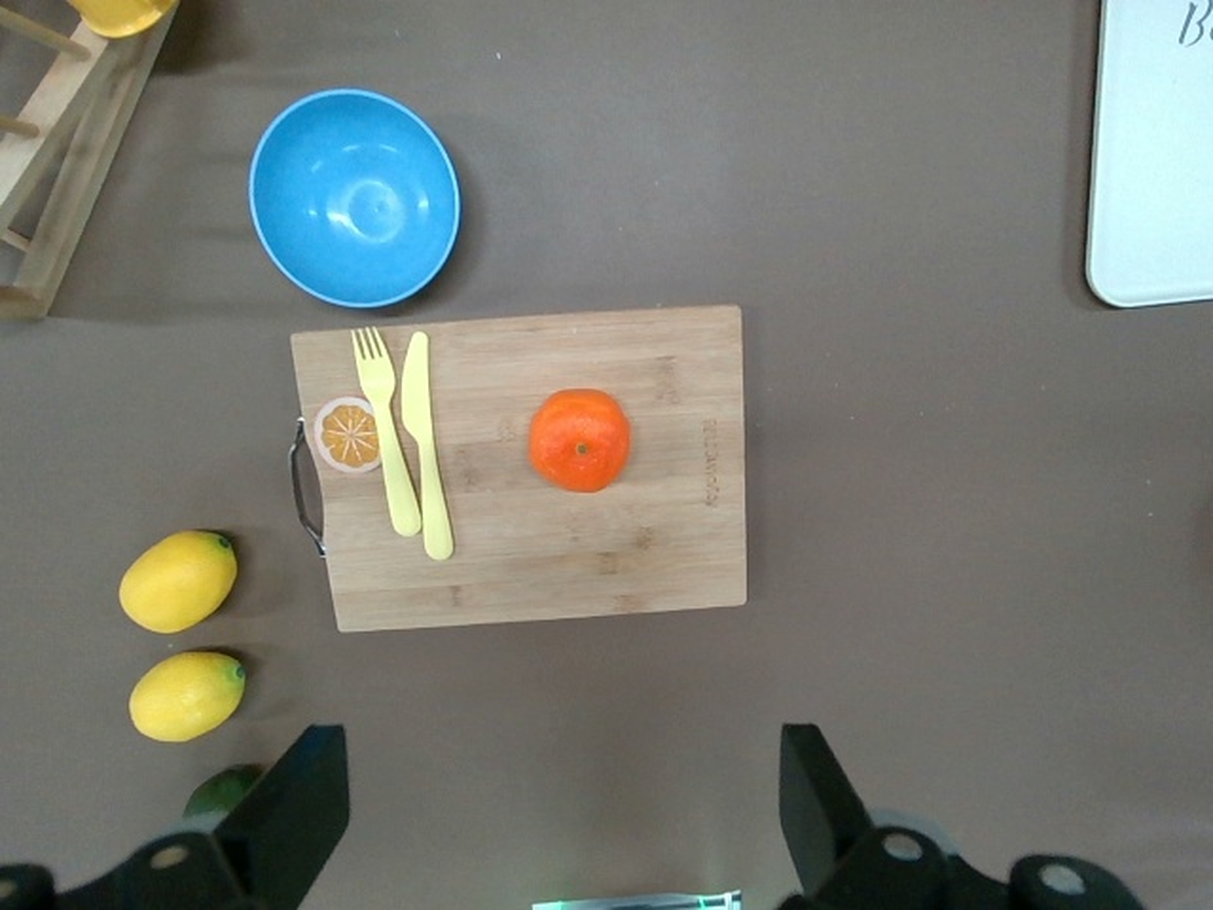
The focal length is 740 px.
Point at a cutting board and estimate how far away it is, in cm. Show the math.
Position in the image: (651, 545)
Opposite edges: (318, 479), (744, 457)
Apparent size = sqrt((744 - 318)**2 + (479 - 457)**2) = 427 px
Physical size ~ 32.6 cm
Depth = focal length * physical size / apparent size = 740 * 32.6 / 427 = 56.5 cm
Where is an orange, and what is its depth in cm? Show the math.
Position in the image: (579, 427)
Opposite edges: (579, 389), (579, 491)
Apparent size = 491 - 389 = 102 px
Physical size ~ 7.2 cm
Depth = focal length * physical size / apparent size = 740 * 7.2 / 102 = 52.2 cm
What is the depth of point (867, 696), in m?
0.633
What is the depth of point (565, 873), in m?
0.663
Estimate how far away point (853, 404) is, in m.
0.574
